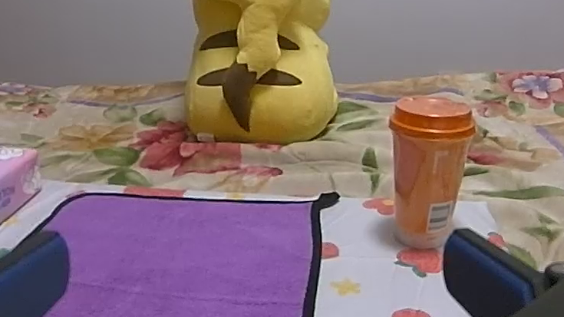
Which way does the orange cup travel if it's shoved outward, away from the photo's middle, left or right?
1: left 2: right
2
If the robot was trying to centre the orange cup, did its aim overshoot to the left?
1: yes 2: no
1
